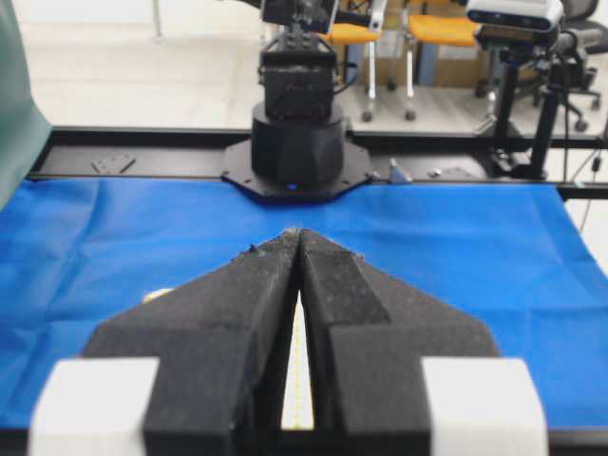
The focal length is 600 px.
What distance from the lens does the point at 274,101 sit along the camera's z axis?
72.4cm

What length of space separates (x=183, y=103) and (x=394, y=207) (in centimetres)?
273.8

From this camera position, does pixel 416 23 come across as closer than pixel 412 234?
No

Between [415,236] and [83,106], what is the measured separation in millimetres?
2911

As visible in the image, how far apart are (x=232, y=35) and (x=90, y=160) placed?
364.1cm

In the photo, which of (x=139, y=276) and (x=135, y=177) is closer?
(x=139, y=276)

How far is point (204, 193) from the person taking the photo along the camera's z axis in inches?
30.92

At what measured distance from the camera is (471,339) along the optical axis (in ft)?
0.205

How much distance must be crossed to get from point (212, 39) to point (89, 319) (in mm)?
4519

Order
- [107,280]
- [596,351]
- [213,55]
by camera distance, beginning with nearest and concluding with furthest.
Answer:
[596,351] < [107,280] < [213,55]

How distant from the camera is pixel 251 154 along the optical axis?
0.815 m

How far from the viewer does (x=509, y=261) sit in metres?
0.667

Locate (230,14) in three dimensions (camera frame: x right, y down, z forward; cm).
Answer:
(-44.1, -146.5, 422.1)

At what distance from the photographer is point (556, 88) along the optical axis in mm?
768

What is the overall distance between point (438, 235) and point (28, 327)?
658 millimetres

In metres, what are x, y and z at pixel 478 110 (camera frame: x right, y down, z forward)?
(0.996, -0.612, 3.253)

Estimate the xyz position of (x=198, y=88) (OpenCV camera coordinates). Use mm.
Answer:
(-556, -789, 3523)

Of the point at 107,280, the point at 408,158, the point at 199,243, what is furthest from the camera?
the point at 408,158

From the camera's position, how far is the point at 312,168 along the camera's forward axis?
76.6cm

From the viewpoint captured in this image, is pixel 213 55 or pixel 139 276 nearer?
pixel 139 276

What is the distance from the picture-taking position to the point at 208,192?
31.01 inches

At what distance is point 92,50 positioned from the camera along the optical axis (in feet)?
13.574

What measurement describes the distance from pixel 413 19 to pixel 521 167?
2.562 m
